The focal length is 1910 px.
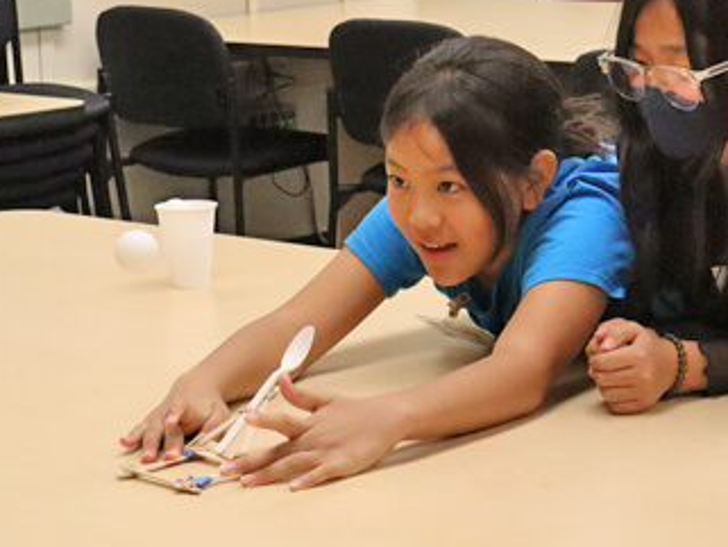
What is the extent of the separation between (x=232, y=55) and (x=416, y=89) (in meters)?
3.26

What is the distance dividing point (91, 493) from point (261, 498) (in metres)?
0.14

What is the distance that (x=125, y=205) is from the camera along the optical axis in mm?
4695

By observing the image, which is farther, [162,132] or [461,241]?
[162,132]

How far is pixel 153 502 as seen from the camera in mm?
1494

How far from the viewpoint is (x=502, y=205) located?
180cm

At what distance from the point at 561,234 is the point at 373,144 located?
2678mm

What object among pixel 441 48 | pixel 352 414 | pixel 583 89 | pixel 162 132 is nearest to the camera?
pixel 352 414

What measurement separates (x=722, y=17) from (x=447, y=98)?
0.86 feet

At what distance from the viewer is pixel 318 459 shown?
1533 millimetres

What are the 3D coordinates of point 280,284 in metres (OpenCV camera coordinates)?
(-0.10, 0.01, 2.22)

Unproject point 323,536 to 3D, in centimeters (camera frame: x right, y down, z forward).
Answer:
(-3, 19, 139)

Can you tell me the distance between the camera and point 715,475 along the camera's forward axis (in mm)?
1500

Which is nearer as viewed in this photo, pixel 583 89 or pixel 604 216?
pixel 604 216

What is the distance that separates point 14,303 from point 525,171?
0.66 metres

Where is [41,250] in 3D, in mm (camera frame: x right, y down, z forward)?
(-413, -29, 2443)

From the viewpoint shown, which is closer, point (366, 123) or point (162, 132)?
point (366, 123)

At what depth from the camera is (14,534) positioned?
1420 mm

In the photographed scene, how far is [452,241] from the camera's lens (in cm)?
180

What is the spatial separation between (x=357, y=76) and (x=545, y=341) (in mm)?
2745

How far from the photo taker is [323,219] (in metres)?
6.01

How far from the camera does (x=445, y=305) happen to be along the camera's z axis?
210 cm

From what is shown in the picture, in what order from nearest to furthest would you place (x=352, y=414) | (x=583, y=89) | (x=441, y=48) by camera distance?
(x=352, y=414) → (x=441, y=48) → (x=583, y=89)
